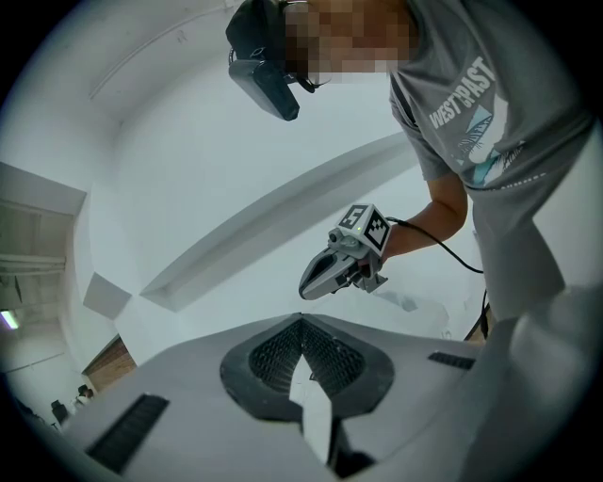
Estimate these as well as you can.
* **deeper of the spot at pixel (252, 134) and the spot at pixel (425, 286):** spot at pixel (425, 286)
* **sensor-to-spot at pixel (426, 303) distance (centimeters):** 53
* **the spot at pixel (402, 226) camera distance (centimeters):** 28
